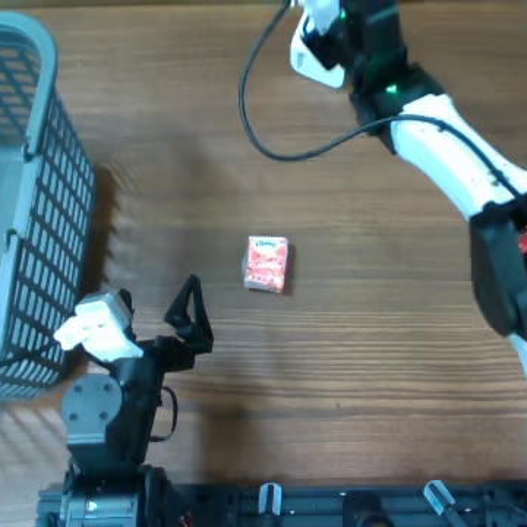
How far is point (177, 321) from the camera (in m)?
0.702
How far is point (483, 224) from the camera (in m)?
0.550
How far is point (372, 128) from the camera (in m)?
0.711
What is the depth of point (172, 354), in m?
0.711
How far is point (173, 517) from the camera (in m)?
0.719
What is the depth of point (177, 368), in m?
0.741
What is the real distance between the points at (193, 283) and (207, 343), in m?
0.074
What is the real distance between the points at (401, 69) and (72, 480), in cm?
54.3
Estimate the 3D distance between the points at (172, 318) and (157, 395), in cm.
8.6
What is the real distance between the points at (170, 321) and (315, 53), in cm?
37.4
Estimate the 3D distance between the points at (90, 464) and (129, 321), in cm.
20.9
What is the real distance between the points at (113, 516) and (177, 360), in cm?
16.8
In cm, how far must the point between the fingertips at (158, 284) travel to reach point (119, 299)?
5.1
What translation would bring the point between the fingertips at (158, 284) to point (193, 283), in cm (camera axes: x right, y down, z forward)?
4.7, -0.2, -2.5
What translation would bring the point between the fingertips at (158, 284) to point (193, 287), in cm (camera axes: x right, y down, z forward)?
4.7, 0.2, -2.9
